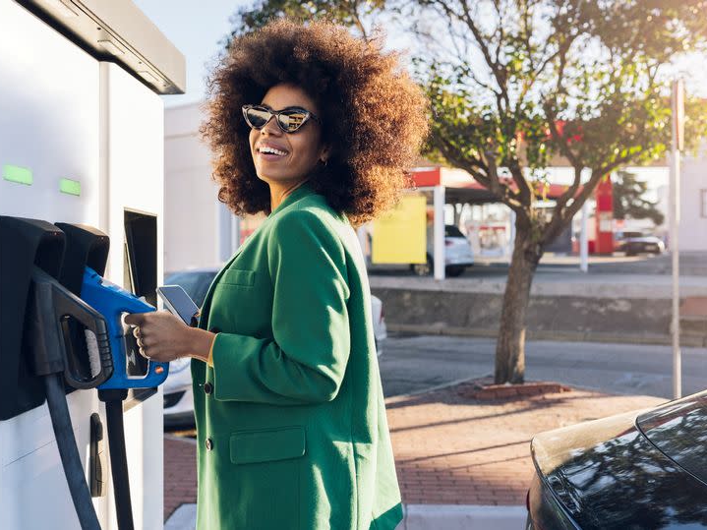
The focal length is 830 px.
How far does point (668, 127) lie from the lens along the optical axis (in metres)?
7.72

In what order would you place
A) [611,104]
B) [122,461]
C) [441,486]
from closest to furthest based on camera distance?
[122,461] → [441,486] → [611,104]

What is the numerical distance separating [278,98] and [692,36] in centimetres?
691

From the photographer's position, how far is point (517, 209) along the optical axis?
8479 mm

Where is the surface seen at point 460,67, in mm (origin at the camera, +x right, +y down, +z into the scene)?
(1055, -1945, 8185)

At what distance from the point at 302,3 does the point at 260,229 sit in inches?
269

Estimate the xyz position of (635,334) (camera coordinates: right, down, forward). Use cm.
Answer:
(466, 115, 1367)

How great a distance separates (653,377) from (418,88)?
8437mm

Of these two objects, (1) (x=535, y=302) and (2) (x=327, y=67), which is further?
(1) (x=535, y=302)

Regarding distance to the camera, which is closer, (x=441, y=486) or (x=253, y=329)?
(x=253, y=329)

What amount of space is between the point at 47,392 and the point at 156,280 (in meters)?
0.95

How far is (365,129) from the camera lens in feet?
6.94

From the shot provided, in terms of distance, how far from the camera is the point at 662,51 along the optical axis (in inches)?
312

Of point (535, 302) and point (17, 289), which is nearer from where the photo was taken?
point (17, 289)

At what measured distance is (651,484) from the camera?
204 cm

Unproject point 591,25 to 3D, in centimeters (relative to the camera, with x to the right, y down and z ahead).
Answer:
(228, -230, 796)

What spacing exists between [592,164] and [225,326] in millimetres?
6841

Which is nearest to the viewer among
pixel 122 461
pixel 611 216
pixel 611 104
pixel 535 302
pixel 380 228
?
pixel 122 461

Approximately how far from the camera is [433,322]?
16474mm

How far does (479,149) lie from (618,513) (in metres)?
6.55

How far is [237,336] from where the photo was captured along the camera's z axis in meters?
1.80

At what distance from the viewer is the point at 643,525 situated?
186 centimetres

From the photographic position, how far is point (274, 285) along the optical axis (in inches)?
70.8
